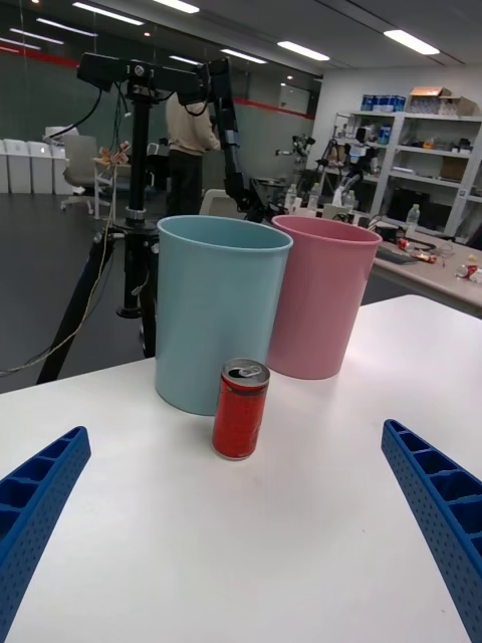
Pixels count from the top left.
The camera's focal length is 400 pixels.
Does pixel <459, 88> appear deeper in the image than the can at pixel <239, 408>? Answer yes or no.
yes
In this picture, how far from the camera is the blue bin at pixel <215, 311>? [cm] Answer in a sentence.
The estimated depth of the blue bin at pixel <215, 311> from the camera is 43.8 cm.
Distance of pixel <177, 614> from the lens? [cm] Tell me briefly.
Pixel <177, 614> lies at roughly 28.7 cm from the camera.
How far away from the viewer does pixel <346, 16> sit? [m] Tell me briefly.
The range from the camera to pixel <346, 16> is 5.045 m.
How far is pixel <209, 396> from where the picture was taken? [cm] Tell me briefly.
The z-distance from the camera to pixel <209, 396> is 49.2 cm.
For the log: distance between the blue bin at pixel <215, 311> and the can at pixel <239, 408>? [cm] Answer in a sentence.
The blue bin at pixel <215, 311> and the can at pixel <239, 408> sit about 10.8 cm from each other.
